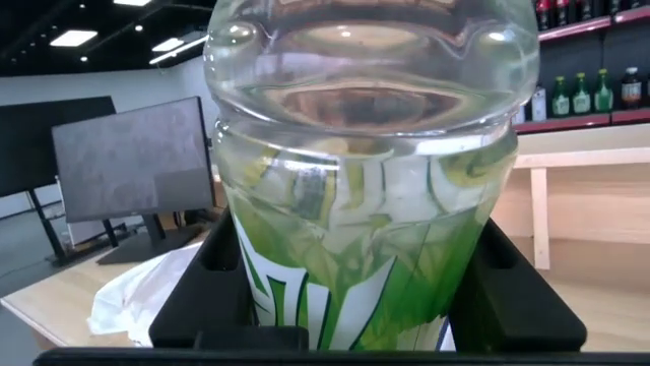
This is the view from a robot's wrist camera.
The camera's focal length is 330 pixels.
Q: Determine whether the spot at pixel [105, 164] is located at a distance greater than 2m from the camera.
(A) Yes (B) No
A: B
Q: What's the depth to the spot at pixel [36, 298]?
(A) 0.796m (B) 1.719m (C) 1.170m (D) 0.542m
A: A
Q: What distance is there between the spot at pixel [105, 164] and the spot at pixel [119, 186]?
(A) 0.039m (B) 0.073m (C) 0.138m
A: B
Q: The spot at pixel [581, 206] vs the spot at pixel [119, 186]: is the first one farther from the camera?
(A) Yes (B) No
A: B
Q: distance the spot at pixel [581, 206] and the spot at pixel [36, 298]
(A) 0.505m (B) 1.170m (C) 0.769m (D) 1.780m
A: B
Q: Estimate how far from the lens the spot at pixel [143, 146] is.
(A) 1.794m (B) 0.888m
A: B
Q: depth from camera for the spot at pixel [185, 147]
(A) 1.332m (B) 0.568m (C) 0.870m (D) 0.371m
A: C
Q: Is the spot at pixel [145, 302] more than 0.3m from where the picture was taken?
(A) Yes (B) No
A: A
